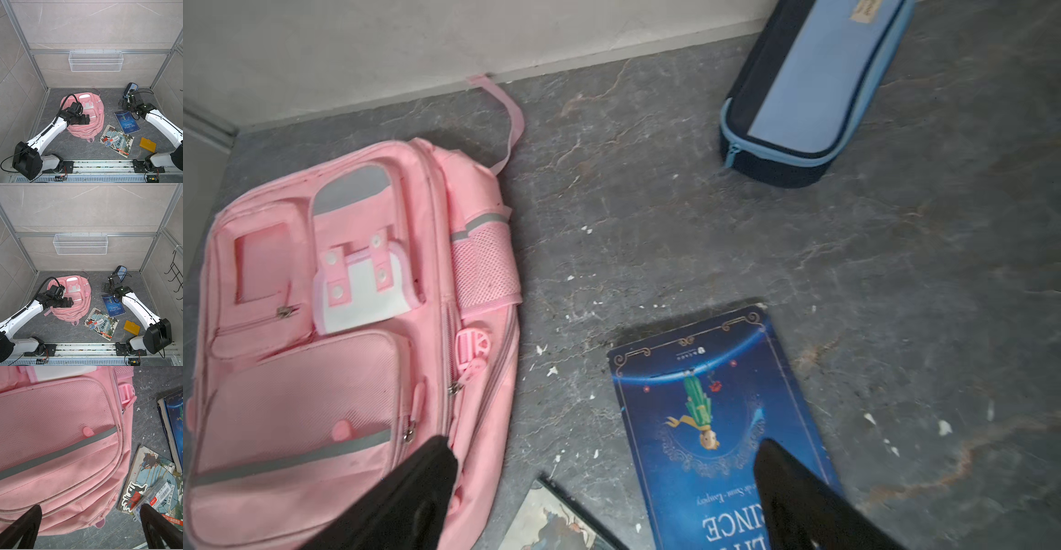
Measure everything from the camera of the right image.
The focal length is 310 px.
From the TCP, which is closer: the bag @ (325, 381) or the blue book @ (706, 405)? Of the bag @ (325, 381) and the blue book @ (706, 405), the fingers are closer to the blue book.
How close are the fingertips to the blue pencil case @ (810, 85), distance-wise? Right now, the blue pencil case @ (810, 85) is 33 cm from the gripper tips.
